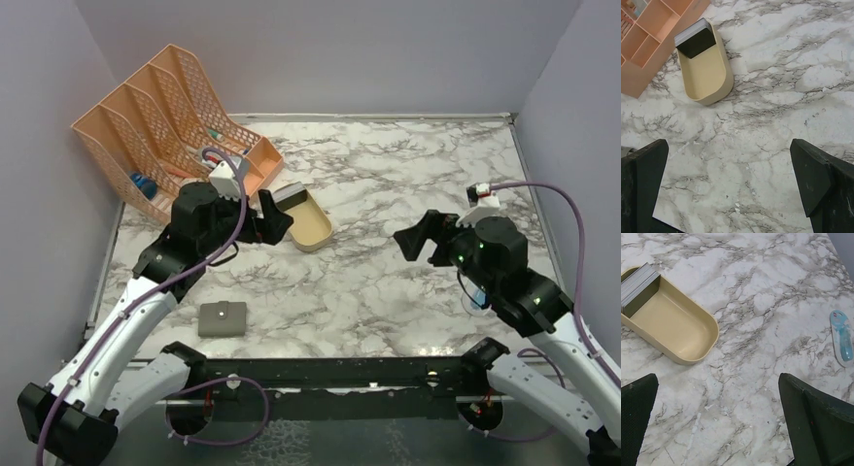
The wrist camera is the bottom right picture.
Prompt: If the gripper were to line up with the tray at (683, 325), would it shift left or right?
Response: Left!

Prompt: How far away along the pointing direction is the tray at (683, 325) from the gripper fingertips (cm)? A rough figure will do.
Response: Close to 21 cm.

